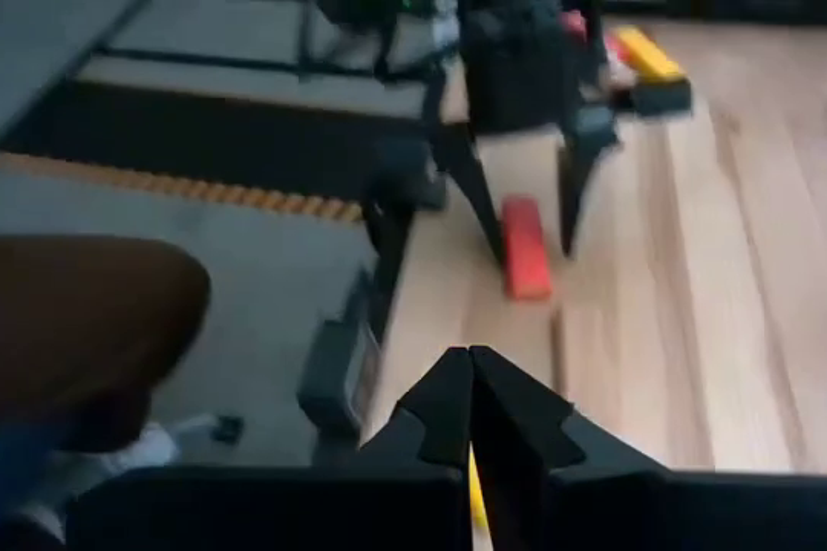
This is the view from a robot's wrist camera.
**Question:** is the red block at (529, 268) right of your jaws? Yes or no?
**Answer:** Yes.

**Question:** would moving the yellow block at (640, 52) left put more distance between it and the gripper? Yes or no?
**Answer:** No.

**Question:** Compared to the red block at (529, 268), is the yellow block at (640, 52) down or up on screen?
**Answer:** up

